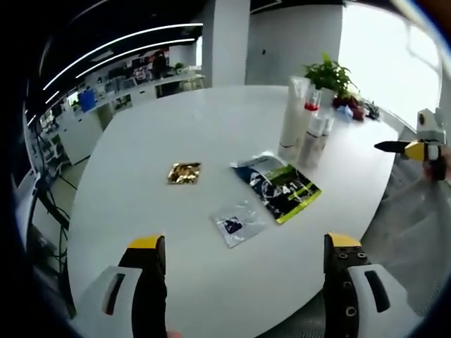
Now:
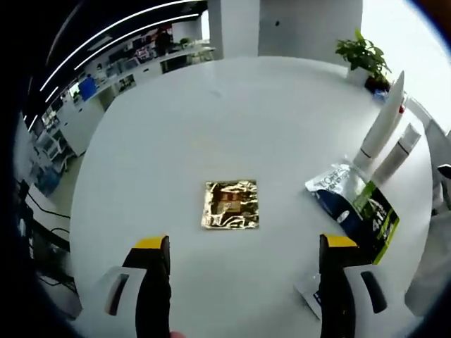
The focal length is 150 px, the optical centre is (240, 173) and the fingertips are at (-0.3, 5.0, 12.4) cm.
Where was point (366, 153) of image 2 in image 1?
[282, 144]
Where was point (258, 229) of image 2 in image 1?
[196, 183]
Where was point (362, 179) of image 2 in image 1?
[280, 162]
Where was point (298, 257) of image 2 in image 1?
[214, 197]
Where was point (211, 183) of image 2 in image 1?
[176, 163]
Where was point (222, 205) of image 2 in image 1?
[180, 173]
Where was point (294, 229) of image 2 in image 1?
[217, 185]
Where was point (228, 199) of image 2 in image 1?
[184, 170]
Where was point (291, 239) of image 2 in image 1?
[214, 190]
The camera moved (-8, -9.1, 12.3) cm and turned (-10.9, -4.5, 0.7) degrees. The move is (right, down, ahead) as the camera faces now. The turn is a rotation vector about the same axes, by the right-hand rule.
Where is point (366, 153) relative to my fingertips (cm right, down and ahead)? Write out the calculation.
Match in image 1: (282, 144)
Lens distortion: too large to triangulate
Depth ≈ 16.9 cm
Right of the camera ≈ 19.5 cm
Down from the camera ≈ -3.2 cm
Offset = (right, down, depth) − fingertips = (19.5, -3.2, 16.9) − (-0.3, 5.0, 12.4) = (19.8, -8.2, 4.5) cm
Would closing now pinch that exact spot? no
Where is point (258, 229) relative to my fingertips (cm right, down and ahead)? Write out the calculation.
Match in image 1: (196, 183)
Lens distortion: small
With the camera's turn undone = (196, 183) rotated by (10.9, 4.5, -0.7) degrees = (208, 155)
Disparity in y = 155 − 229 = -74 px
Pixels from centre = 155 − 173 = -18 px
Depth = (focal length × move down − pixels from centre × move ahead) ÷ disparity = (150 × (-9.1) − (-18) × 12.3) ÷ (-74) = (-1365 − (-221.4)) ÷ (-74) = -1143.6 ÷ (-74) = 15.5 cm
Right of the camera ≈ 2.0 cm
Down from the camera ≈ 6.1 cm
Offset = (right, down, depth) − fingertips = (2.0, 6.1, 15.5) − (-0.3, 5.0, 12.4) = (2.3, 1.1, 3.1) cm
Would closing now pinch that exact spot? no
